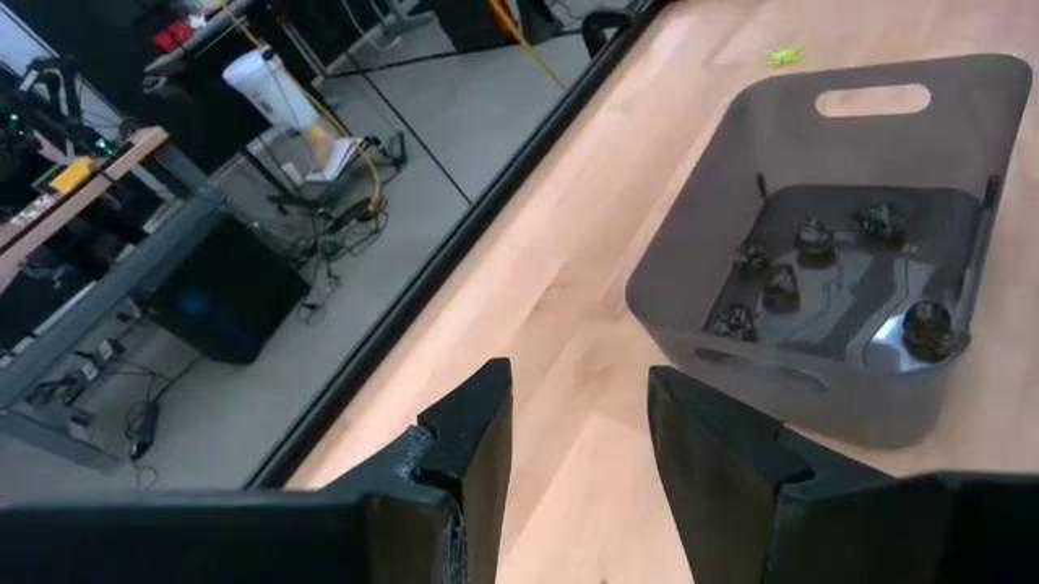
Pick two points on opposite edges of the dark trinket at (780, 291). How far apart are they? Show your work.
Actual size ≈ 2.8 cm
Endpoints: (780, 265), (780, 312)
Apparent size = 312 - 265 = 47 px
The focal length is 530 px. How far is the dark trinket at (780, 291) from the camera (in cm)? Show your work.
Distance from the camera = focal length · actual size / apparent size = 530 · 2.8 / 47 = 31.6 cm
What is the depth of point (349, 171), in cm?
309.7
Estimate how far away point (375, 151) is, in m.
3.090
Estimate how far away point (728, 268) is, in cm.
34.1
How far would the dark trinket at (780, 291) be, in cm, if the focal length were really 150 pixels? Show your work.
Distance from the camera = focal length · actual size / apparent size = 150 · 2.8 / 47 = 8.9 cm
